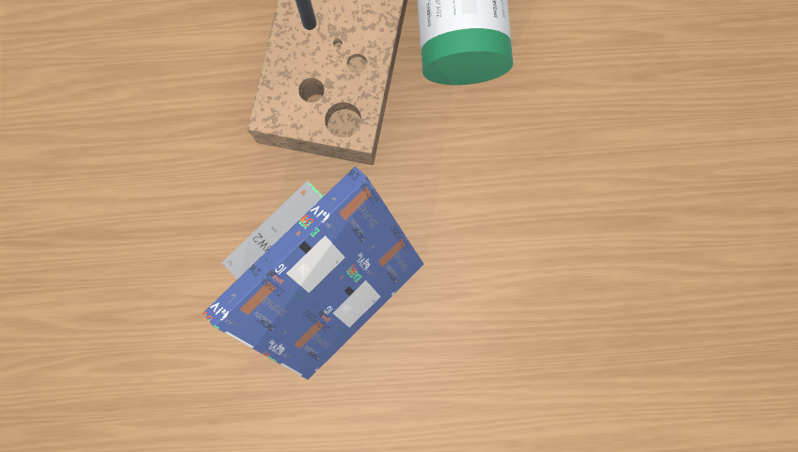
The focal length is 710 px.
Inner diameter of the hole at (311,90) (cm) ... 1.7
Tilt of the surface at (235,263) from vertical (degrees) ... 90
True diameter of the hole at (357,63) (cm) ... 1.4
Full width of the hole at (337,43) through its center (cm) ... 0.6
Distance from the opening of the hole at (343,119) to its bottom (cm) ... 1.5
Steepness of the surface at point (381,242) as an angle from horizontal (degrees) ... 68
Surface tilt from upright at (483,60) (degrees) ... 0
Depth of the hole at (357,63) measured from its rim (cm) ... 0.6
